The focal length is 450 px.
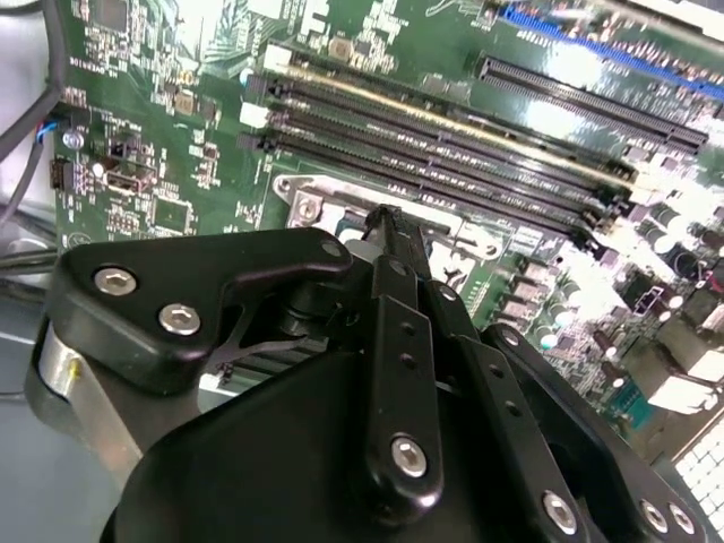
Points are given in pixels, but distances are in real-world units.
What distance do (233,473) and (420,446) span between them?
0.089 ft

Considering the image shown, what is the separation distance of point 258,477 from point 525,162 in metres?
0.160

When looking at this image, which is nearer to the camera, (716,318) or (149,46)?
(149,46)

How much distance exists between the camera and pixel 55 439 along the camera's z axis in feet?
0.636

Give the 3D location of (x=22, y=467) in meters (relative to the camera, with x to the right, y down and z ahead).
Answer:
(-0.138, 0.081, 0.180)

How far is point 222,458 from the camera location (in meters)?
0.060

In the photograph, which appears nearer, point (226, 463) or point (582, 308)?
point (226, 463)

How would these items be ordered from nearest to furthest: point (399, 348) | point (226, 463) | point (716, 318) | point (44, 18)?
point (226, 463)
point (399, 348)
point (44, 18)
point (716, 318)

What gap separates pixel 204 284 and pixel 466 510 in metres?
0.059

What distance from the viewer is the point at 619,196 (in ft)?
0.567

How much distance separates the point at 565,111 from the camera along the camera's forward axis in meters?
0.170

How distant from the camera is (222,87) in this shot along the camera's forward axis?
172 millimetres

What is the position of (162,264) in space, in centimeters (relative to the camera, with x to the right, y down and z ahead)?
(-3.7, -0.1, 8.3)

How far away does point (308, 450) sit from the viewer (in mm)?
68

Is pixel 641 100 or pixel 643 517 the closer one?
pixel 643 517

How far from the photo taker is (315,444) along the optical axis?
0.228 feet

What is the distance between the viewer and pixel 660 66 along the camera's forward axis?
0.157 metres

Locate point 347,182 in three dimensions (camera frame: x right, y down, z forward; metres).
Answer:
(-0.005, -0.036, 0.187)

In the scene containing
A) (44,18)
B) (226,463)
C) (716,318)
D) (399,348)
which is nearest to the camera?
(226,463)

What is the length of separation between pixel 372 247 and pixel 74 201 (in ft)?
0.481

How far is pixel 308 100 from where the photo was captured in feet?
0.553

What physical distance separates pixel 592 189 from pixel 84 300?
0.593ft

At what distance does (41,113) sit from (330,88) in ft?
0.338
